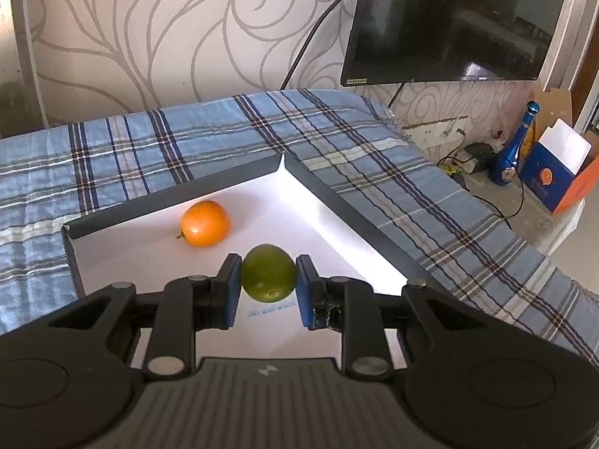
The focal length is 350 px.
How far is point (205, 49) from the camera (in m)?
0.48
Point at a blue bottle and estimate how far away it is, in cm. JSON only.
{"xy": [502, 172], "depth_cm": 97.2}
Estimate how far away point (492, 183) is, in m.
1.00
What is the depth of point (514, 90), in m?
1.05
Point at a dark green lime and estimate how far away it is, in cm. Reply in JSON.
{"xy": [268, 268], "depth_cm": 13.9}
